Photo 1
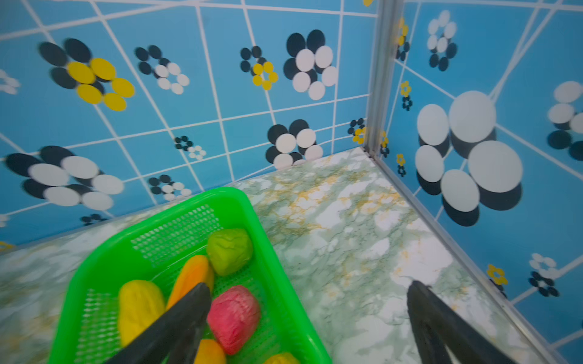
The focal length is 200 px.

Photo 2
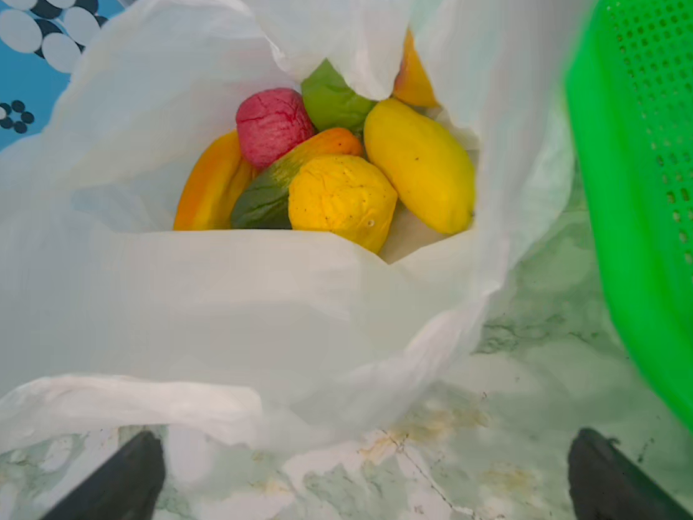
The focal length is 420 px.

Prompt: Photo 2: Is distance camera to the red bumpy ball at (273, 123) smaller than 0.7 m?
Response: yes

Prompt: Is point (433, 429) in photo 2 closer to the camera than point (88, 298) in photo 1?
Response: yes

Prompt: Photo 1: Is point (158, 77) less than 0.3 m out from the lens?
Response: no

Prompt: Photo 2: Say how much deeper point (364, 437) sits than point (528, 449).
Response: 0.041 m

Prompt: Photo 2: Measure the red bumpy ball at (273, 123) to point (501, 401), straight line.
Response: 0.232 m

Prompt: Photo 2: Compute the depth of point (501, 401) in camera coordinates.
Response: 0.235 m

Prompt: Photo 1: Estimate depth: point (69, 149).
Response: 0.407 m

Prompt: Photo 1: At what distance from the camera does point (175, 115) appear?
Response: 0.427 m

